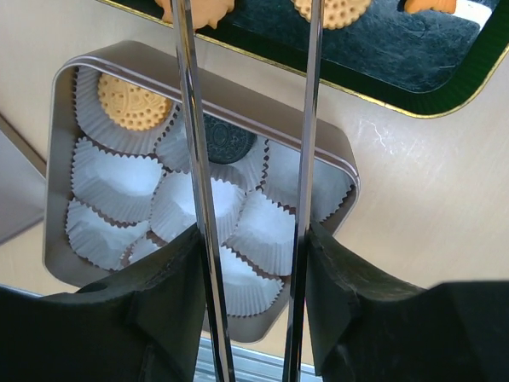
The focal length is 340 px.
**With pixel columns counted from the left edge, is the centre column minus the black tray at (421, 64)'s column positive or negative?**
negative

**Which side of the image centre has room free of the paper cup at (99, 241), left or right?**
right

